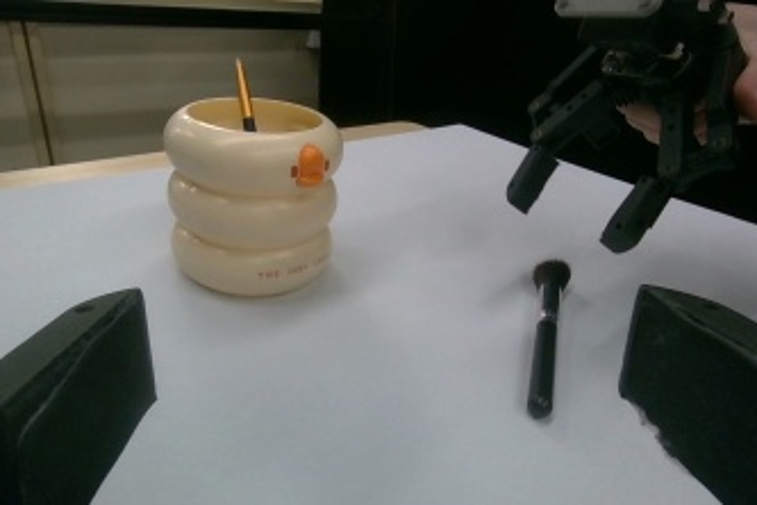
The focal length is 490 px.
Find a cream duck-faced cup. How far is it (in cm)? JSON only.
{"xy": [251, 180], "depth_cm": 25.5}
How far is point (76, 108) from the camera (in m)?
1.378
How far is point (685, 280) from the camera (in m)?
0.375
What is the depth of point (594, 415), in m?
0.245
